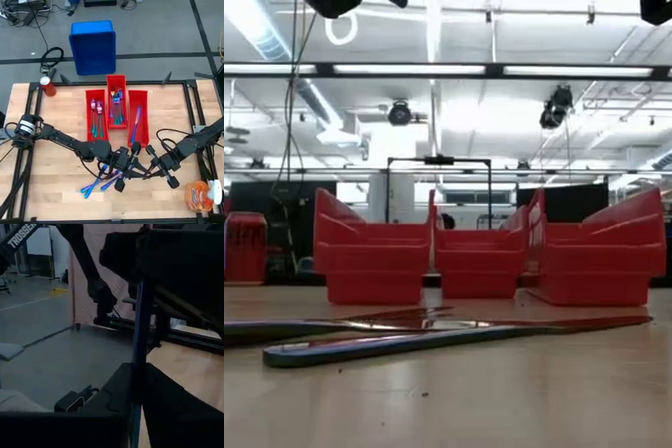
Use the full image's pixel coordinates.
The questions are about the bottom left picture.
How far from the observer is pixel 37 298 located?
164.28 inches

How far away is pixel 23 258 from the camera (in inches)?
201.25

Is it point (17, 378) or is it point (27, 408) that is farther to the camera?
point (17, 378)

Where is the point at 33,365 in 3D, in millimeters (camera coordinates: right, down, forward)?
(-775, 285, 1998)

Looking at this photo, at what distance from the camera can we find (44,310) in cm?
348.6

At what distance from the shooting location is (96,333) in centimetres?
272.0

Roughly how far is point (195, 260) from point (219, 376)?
1.621ft

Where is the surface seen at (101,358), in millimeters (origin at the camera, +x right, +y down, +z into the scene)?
(-114, 233, 2135)

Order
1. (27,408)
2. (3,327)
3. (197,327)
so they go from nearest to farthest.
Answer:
(27,408) < (197,327) < (3,327)

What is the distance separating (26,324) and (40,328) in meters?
0.27

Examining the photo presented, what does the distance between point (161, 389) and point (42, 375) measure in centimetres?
192.2

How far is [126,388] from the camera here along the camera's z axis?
0.07m

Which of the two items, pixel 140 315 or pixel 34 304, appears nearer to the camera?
pixel 140 315

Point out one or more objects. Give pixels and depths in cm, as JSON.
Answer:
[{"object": "slim blue utensil", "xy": [139, 323], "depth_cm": 8.8}]

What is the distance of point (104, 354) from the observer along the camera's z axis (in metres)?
2.19

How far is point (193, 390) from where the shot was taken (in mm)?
437

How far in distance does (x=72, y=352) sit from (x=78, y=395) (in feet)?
6.35

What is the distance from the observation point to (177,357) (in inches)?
22.38
